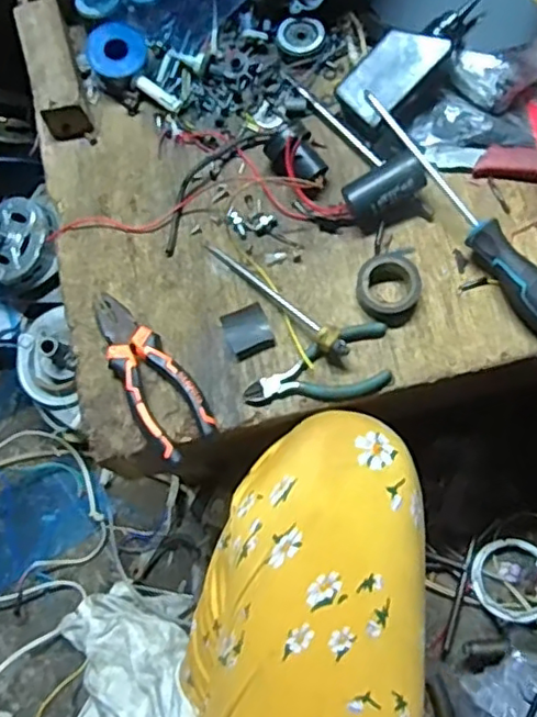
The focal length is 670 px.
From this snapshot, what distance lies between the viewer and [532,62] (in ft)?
1.830

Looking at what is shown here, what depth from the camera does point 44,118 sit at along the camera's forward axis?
58.5 centimetres

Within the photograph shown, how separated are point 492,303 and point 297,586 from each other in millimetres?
267

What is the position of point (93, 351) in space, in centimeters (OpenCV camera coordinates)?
(-14.0, -0.5, 53.9)

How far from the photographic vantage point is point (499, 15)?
0.561m

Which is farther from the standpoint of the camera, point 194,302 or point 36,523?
point 36,523

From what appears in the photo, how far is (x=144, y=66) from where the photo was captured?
608 mm

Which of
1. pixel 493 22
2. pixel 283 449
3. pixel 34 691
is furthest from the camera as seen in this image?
pixel 34 691

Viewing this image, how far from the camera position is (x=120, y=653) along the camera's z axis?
2.289 ft

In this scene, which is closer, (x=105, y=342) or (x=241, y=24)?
(x=105, y=342)

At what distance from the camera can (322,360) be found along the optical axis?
1.725 ft

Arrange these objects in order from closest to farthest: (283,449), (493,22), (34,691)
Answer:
1. (283,449)
2. (493,22)
3. (34,691)

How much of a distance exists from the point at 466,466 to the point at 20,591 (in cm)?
53.9

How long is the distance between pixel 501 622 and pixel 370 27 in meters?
0.633

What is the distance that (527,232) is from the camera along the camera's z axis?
550mm

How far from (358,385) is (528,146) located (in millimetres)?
258

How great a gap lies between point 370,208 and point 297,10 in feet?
0.704

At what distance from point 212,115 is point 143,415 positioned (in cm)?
28.3

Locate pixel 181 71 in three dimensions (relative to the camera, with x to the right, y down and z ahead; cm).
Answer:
(-8.0, -26.5, 61.7)

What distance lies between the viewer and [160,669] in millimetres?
652

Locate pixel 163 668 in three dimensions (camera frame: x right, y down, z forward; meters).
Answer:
(-0.103, 0.303, 0.652)

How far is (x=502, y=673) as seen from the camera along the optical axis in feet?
2.124

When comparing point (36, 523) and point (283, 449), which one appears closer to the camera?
point (283, 449)
